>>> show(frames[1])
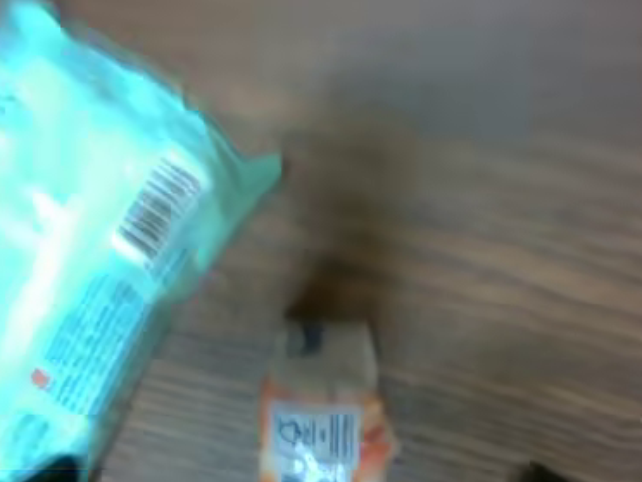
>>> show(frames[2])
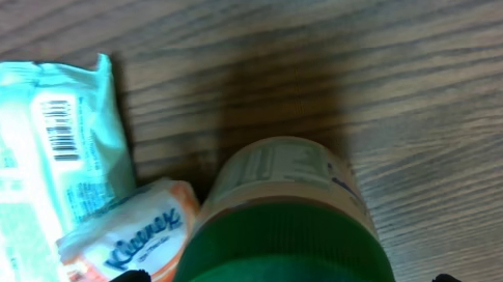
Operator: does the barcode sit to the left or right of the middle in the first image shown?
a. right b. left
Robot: b
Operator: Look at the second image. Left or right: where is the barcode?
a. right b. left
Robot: b
